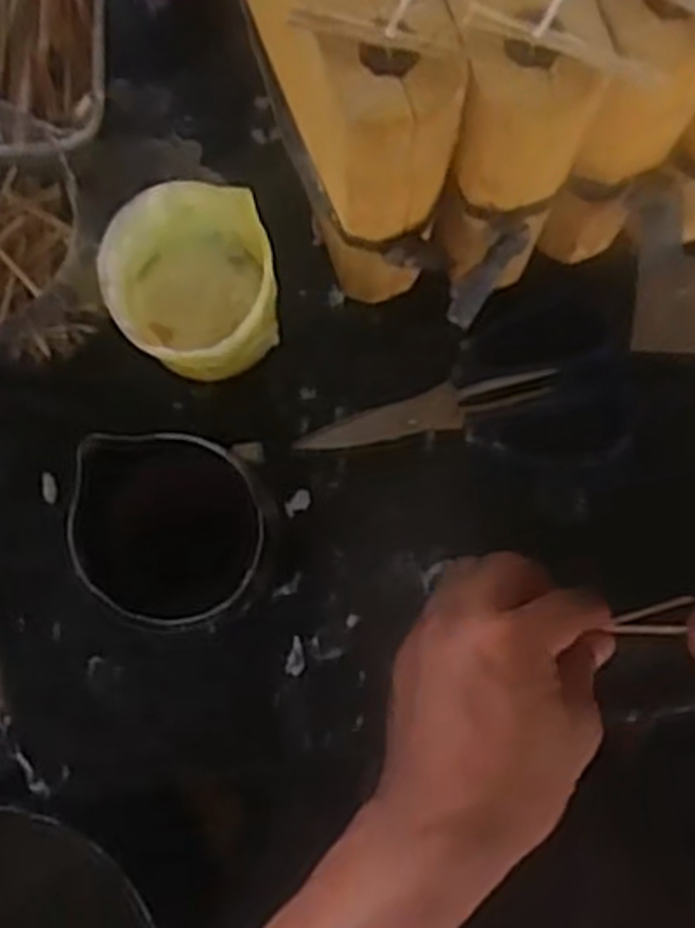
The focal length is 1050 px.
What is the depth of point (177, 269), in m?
0.459
